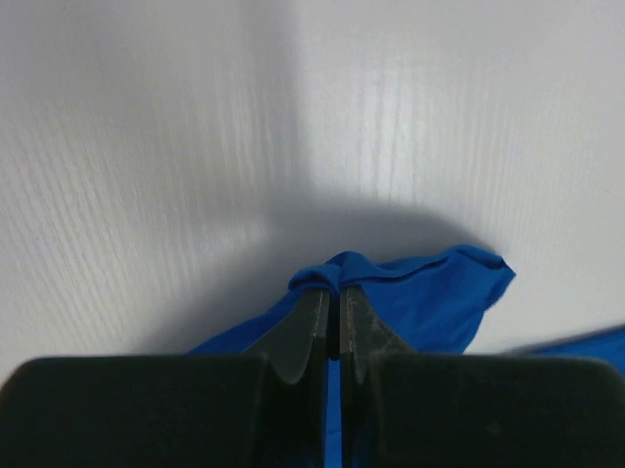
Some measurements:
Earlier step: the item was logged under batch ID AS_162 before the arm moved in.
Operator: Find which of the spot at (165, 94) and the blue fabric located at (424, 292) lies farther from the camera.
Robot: The blue fabric located at (424, 292)
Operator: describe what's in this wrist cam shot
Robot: A black two-finger gripper is closed at the edge of a crumpled blue cloth lying on a plain pale surface, with another bit of blue at the right edge.
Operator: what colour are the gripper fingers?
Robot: The gripper fingers are black.
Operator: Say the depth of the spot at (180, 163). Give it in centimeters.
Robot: 14.7 cm
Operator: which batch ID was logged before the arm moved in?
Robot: The batch ID logged was AS_162.
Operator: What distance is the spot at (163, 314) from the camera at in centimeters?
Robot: 17.2 cm
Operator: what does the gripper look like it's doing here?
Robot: It seems to be pinching or handling a piece of cloth on a flat surface.
